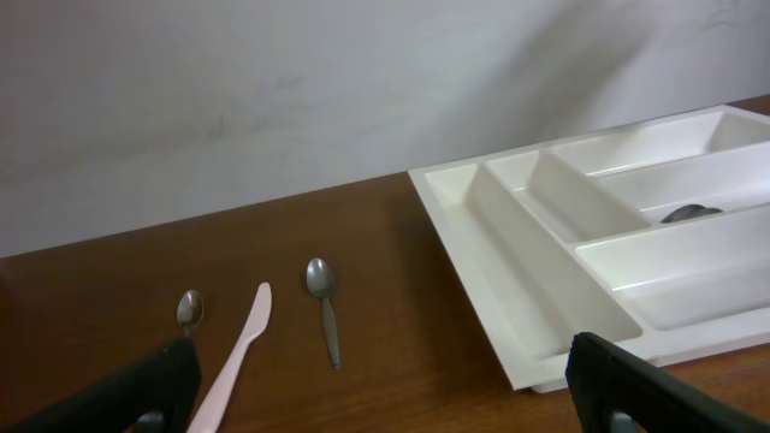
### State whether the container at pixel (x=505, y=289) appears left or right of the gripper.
Relative to my fingers, the container at pixel (x=505, y=289) is on my right.

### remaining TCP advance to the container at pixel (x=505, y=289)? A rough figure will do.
Only counting the approach direction, the container at pixel (x=505, y=289) is forward of the fingertip plane by 228 mm.

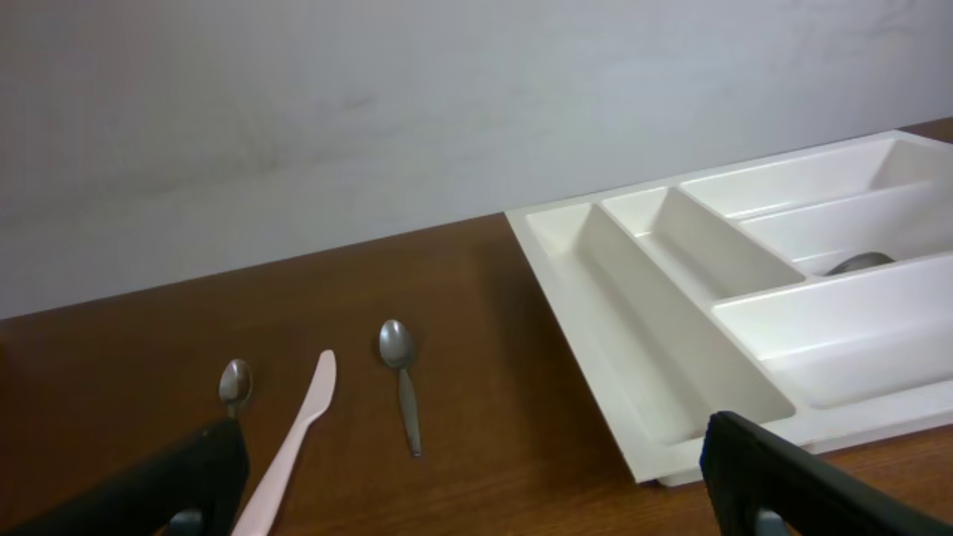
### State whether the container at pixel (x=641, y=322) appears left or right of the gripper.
Relative to my fingers, the container at pixel (x=641, y=322) is on my right.

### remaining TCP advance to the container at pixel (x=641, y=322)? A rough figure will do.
Only counting the approach direction, the container at pixel (x=641, y=322) is forward of the fingertip plane by 265 mm.

